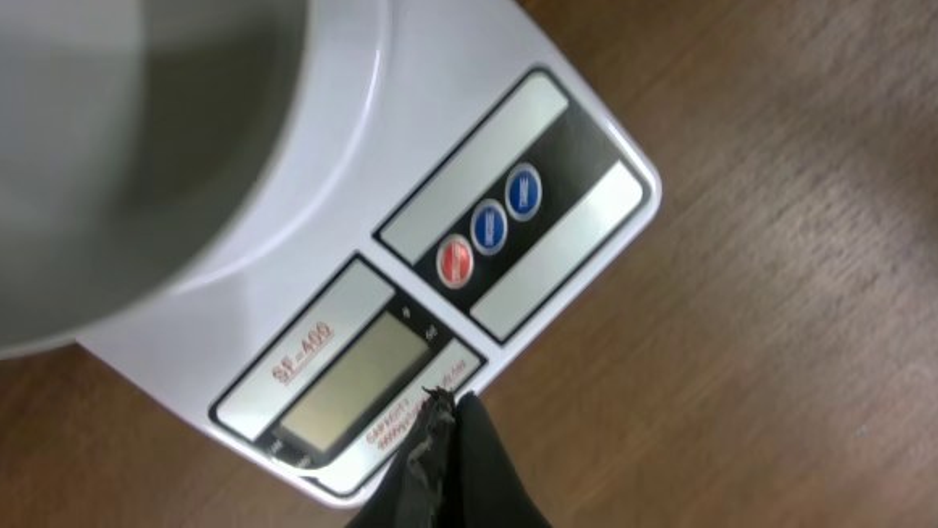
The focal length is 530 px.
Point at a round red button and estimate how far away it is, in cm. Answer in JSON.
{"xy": [454, 251], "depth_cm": 15.6}
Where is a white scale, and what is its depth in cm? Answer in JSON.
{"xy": [457, 189], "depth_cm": 15.1}
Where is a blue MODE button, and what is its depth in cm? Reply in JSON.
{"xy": [489, 215], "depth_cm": 15.5}
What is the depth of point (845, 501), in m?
0.213
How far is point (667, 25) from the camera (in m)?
0.167
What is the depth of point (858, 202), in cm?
18.6
